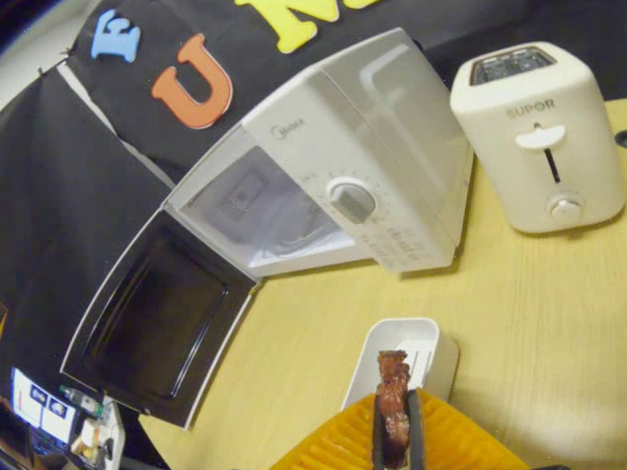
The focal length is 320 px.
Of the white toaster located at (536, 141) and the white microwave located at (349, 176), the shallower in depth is the white toaster.
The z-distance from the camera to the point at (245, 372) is 43.7 cm.
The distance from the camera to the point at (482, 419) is 16.3 cm.
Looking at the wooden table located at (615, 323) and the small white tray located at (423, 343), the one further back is the small white tray.
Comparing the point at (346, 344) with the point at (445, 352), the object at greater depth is the point at (346, 344).
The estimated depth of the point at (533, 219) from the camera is 23.0 cm.
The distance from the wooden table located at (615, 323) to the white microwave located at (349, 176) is 24.3 cm.
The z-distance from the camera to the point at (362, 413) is 10.9 cm.
